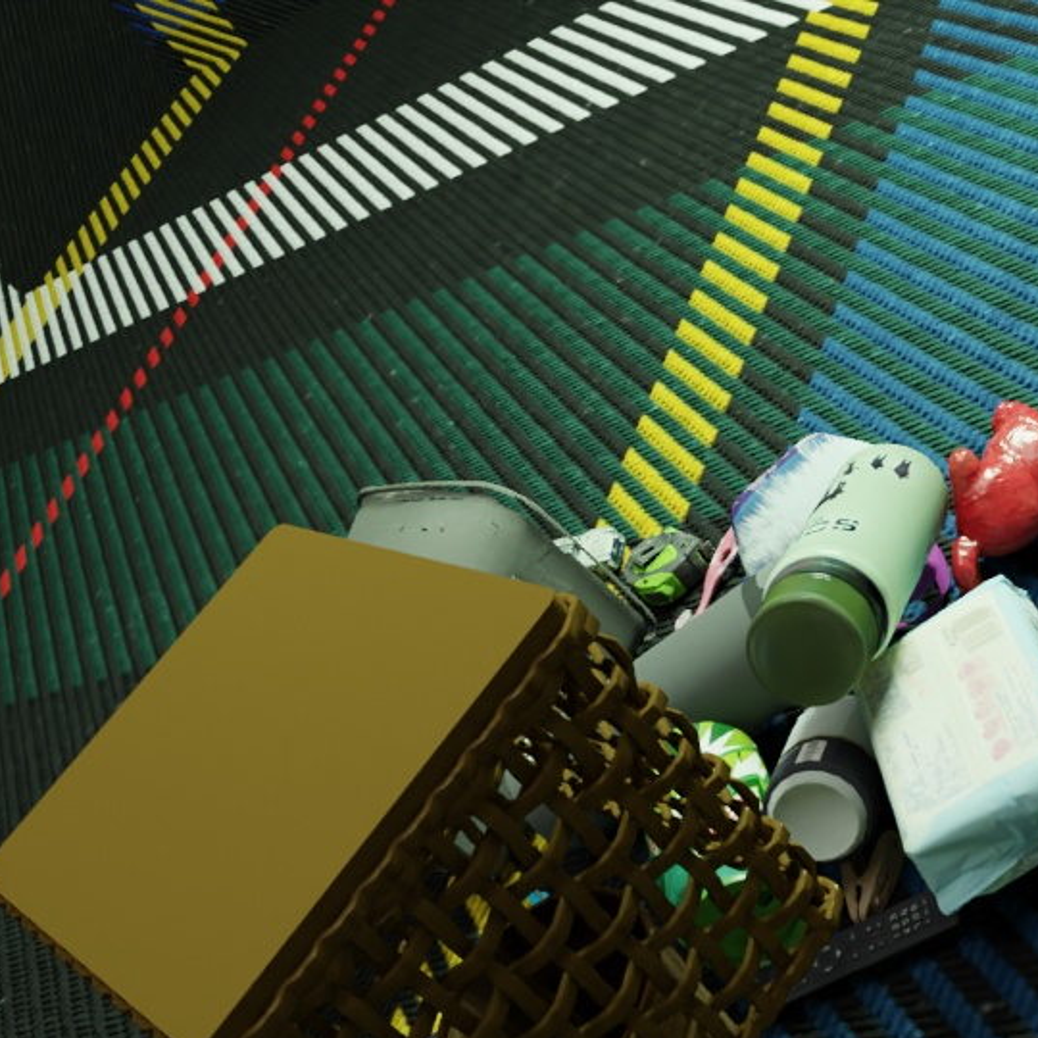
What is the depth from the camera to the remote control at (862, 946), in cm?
97.9
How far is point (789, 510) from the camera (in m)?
1.153
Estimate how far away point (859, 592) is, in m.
0.980
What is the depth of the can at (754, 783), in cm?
104.8
